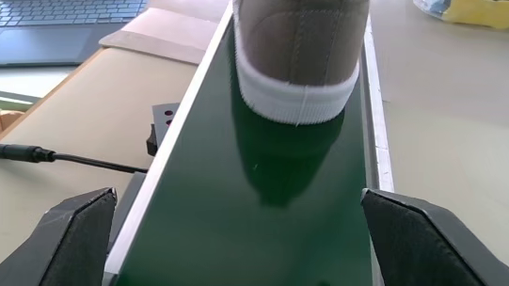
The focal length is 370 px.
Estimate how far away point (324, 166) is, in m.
0.148
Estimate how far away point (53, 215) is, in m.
0.078
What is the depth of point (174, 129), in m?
0.174
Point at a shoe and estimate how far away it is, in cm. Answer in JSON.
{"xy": [300, 7], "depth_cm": 13.5}
